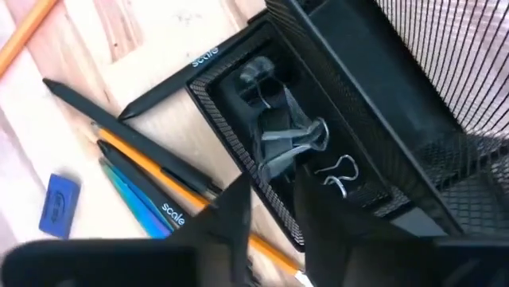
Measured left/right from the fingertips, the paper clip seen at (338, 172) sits 4.3 cm to the right.
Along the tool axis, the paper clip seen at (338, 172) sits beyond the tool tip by 4.9 cm.
